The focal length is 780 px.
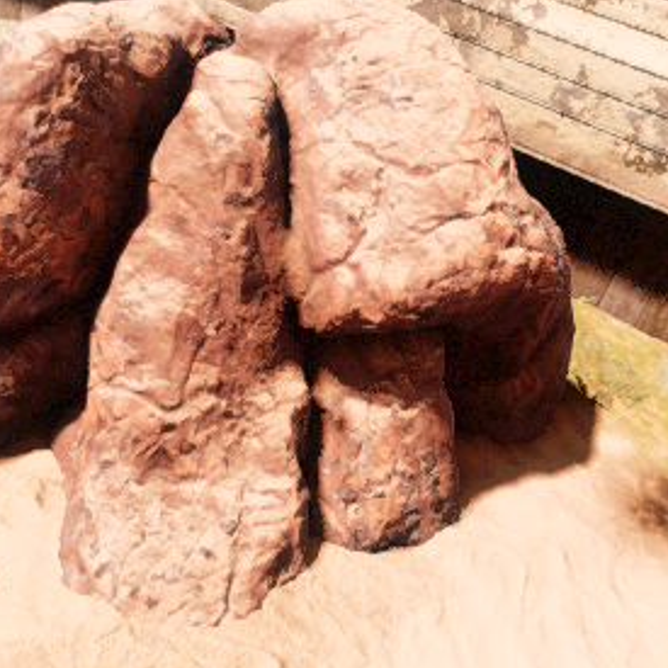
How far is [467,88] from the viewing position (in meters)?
3.47

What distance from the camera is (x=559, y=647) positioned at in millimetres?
3085

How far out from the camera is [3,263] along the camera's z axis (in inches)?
111

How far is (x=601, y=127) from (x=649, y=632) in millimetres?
3025

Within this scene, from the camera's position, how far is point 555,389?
3.97 metres

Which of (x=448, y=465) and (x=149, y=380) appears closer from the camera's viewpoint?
(x=149, y=380)

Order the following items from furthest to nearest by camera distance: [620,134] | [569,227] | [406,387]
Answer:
[569,227], [620,134], [406,387]

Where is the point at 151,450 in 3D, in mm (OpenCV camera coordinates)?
(-660, 412, 2921)

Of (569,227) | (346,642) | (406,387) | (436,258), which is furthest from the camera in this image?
(569,227)

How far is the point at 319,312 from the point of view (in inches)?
120

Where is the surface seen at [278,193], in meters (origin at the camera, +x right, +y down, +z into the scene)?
(-0.22, -0.57, 3.08)

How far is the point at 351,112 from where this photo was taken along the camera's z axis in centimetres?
321

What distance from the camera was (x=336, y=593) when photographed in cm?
304

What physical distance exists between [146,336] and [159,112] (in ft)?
2.99

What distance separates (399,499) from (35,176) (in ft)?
6.14

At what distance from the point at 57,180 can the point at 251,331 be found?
90 centimetres

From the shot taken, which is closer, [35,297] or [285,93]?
[35,297]

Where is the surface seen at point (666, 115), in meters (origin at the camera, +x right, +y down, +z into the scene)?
(2.05, -1.36, 4.61)

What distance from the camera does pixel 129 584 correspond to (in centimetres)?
278

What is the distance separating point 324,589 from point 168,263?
136 cm

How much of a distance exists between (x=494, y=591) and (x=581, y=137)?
9.99 feet

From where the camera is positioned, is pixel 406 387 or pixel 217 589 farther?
pixel 406 387

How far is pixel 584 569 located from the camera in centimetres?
344
